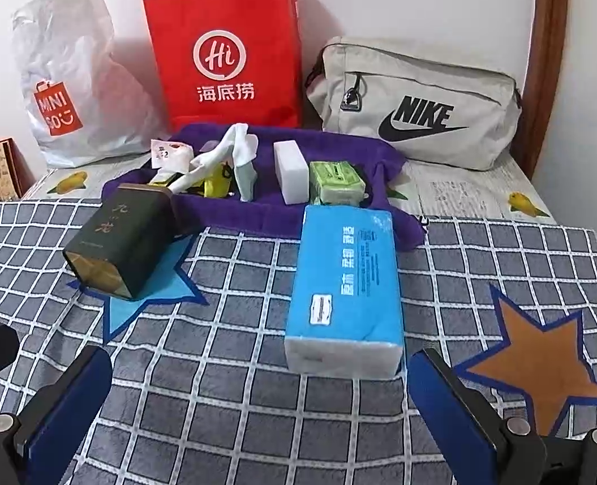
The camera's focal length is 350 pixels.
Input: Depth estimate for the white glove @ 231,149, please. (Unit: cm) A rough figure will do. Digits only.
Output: 40
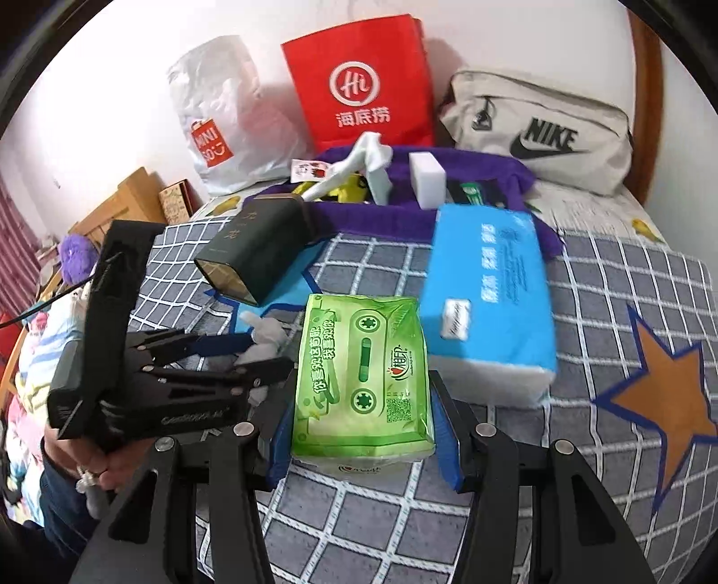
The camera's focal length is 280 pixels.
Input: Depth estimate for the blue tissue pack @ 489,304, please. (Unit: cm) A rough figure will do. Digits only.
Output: 15
